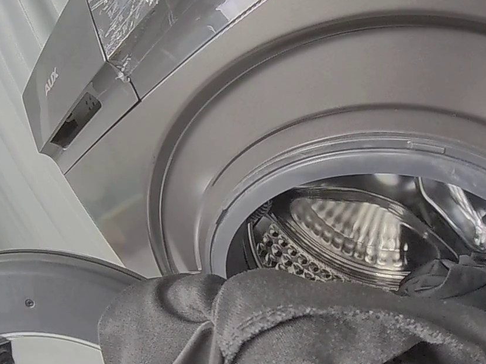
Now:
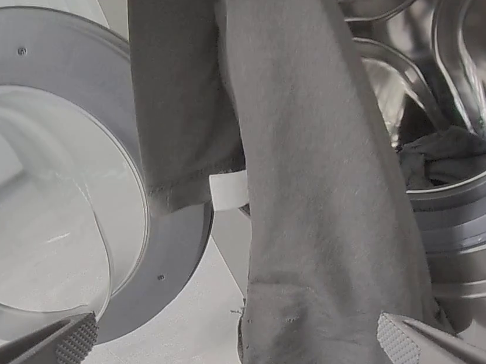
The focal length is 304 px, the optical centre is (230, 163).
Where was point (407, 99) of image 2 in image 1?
[403, 229]
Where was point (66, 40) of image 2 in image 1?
[68, 287]
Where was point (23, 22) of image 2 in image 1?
[22, 274]
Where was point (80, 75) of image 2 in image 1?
[89, 318]
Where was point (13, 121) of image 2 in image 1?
[33, 362]
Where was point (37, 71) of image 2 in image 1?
[46, 318]
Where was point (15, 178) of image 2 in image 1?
out of view
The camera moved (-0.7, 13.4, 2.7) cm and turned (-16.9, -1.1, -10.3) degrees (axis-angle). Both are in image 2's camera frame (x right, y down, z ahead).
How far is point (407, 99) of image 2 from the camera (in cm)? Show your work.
Same point in image 1: (403, 229)
Lens distortion: too large to triangulate
Depth by eye ≈ 47.5 cm
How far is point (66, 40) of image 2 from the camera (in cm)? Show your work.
Same point in image 1: (68, 287)
Lens distortion: too large to triangulate
Depth by eye ≈ 26.8 cm
